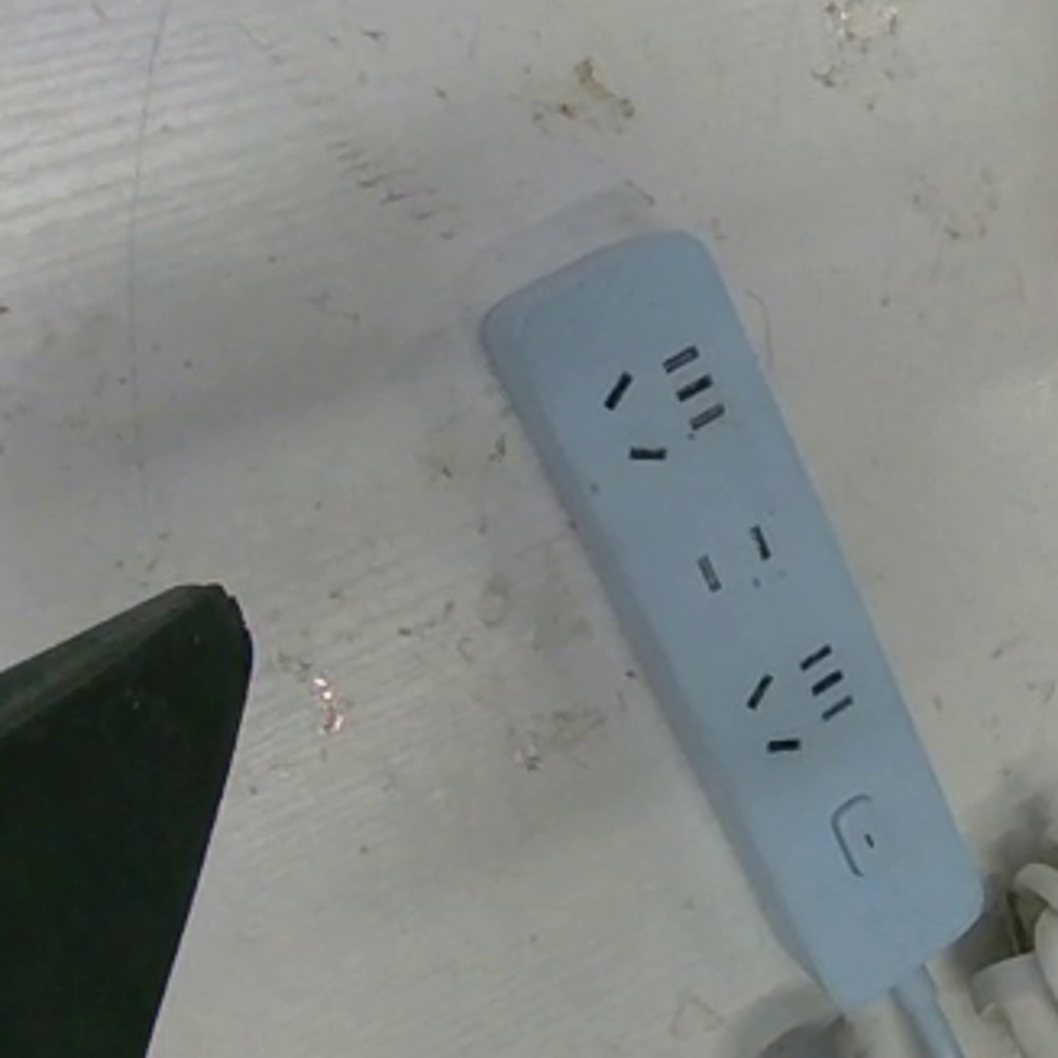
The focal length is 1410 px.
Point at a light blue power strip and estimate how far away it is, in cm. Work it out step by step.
Pixel: (732, 600)
Edges: (645, 671), (848, 569)
Size in pixels = √((848 - 645)² + (671 - 569)²) = 227 px
Actual size ≈ 4.7 cm
Depth = focal length × actual size / size in pixels = 1410 × 4.7 / 227 = 29.2 cm
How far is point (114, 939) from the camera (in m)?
0.12
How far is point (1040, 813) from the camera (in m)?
0.36
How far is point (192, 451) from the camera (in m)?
0.27
